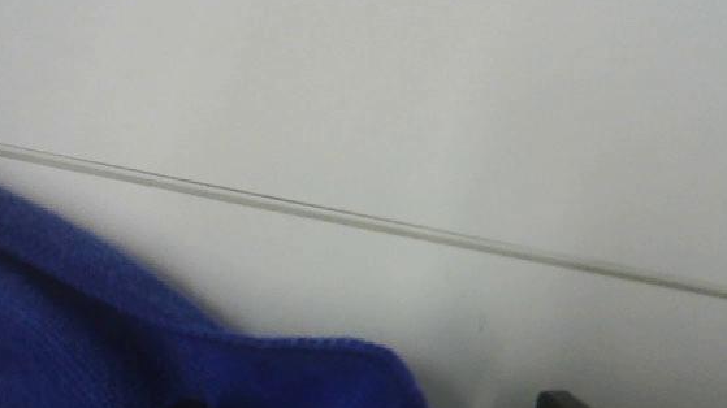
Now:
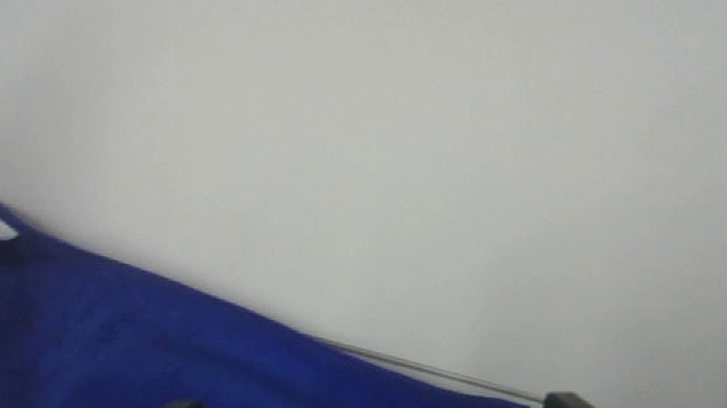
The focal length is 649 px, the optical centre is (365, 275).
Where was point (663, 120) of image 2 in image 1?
out of view
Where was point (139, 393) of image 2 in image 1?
out of view
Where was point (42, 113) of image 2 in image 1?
out of view
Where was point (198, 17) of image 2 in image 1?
out of view
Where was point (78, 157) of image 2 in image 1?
out of view
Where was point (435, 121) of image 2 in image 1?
out of view
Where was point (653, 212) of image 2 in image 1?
out of view
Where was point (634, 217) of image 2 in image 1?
out of view
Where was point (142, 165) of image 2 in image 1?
out of view
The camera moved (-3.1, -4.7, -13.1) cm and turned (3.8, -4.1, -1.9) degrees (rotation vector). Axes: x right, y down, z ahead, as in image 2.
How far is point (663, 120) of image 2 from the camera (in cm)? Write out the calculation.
Same point in image 1: out of view, so can't triangulate
Estimated depth ≈ 33.7 cm
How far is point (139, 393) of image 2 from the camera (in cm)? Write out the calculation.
Same point in image 1: out of view, so can't triangulate
Estimated depth ≈ 30.1 cm
